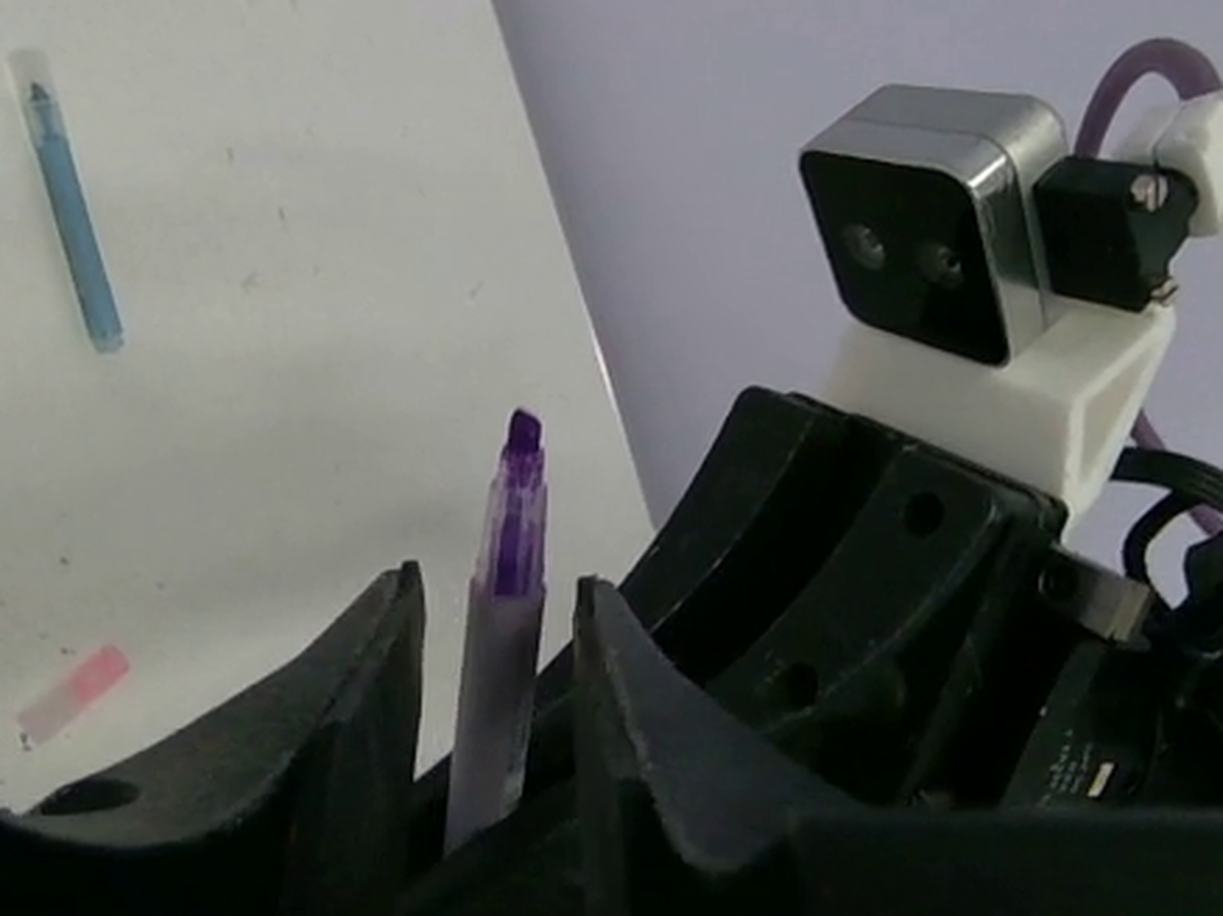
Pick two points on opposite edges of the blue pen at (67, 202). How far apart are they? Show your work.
Real size ≈ 12.2 cm
Edges: (25, 55), (110, 350)
Size in the image = √((110 - 25)² + (350 - 55)²) = 307 px
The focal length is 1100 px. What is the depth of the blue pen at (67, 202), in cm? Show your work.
Depth = focal length · real size / size in the image = 1100 · 12.2 / 307 = 43.7 cm
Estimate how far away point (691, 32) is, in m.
0.75
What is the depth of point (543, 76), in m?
0.81
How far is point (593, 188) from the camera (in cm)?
79.9
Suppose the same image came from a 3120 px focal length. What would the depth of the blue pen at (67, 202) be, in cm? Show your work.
Depth = focal length · real size / size in the image = 3120 · 12.2 / 307 = 124.0 cm
